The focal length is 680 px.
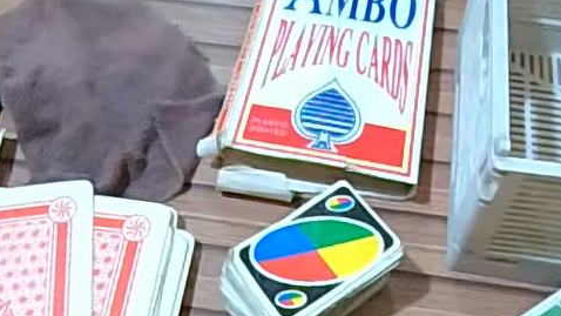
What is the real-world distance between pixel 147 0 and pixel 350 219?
0.269m

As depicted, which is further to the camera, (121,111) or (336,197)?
(121,111)

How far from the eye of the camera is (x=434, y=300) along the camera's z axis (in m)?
0.421

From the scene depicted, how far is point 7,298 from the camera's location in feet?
1.319

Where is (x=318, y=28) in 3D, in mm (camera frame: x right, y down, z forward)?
(29, -97, 505)

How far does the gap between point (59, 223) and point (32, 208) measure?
0.88 inches

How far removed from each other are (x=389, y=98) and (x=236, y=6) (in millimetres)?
164

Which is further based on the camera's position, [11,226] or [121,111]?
[121,111]

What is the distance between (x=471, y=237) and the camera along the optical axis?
15.51 inches

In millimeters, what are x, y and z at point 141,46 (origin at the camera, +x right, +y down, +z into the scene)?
(-106, -86, 520)

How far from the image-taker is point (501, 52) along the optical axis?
14.65 inches

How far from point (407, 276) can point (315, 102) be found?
5.11 inches

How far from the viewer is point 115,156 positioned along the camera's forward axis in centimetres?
46.6

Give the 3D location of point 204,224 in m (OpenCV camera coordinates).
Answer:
(-0.049, 0.043, 0.452)

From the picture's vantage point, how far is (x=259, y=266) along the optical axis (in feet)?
1.268

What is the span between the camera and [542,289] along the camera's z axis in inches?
16.18

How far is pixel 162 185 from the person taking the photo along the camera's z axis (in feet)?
1.529

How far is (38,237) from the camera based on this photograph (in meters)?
0.421

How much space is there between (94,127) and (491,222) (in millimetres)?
269

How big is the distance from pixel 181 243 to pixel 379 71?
184 mm

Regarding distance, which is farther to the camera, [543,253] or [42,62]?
[42,62]
